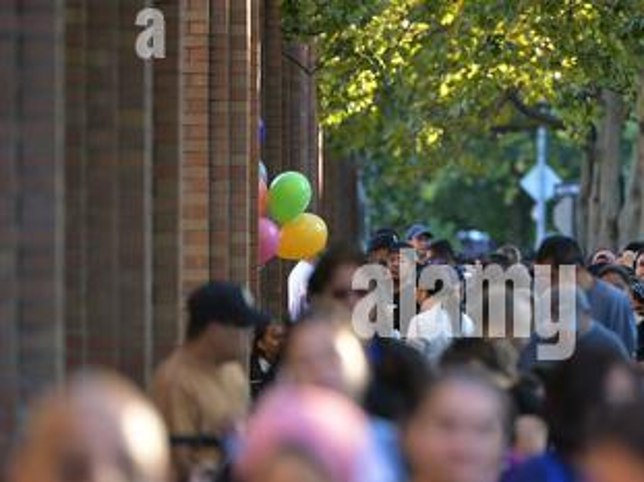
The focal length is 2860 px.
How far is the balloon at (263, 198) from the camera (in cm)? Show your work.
Edges: (263, 181), (262, 215)
Physical size: about 26.3 cm
Size in pixels = sqrt((263 - 262)^2 + (215 - 181)^2) = 34 px
Distance from the camera = focal length * physical size / size in pixels = 2860 * 26.3 / 34 = 2212.3 cm
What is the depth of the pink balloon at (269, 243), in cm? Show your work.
Edges: (264, 216), (263, 264)
Physical size: about 36.0 cm
Size in pixels = sqrt((264 - 263)^2 + (264 - 216)^2) = 48 px
Distance from the camera = focal length * physical size / size in pixels = 2860 * 36.0 / 48 = 2145.0 cm
